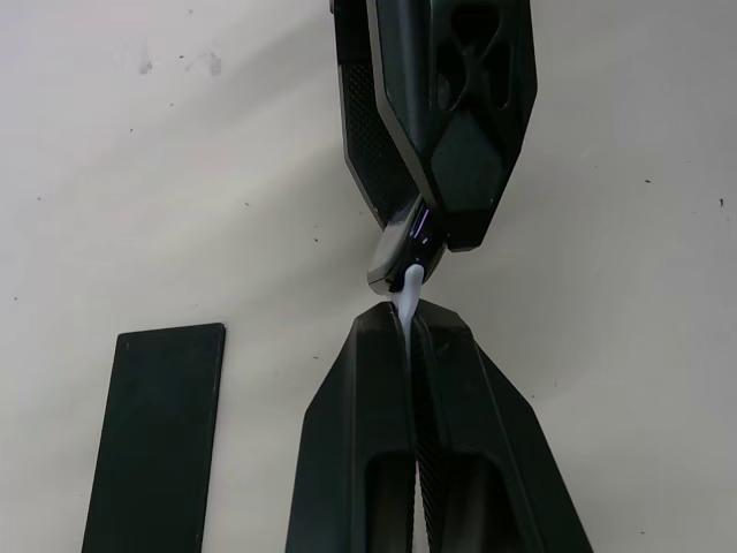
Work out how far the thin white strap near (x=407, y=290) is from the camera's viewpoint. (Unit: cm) 9.0 centimeters
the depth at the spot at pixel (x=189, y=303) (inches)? 8.0 inches
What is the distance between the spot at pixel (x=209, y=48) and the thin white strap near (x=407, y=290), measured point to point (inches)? 9.5 inches
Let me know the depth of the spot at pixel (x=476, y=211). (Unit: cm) 8.3 centimeters
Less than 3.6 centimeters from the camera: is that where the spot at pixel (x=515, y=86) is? no
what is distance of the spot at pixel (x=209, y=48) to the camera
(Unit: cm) 26.4 centimeters
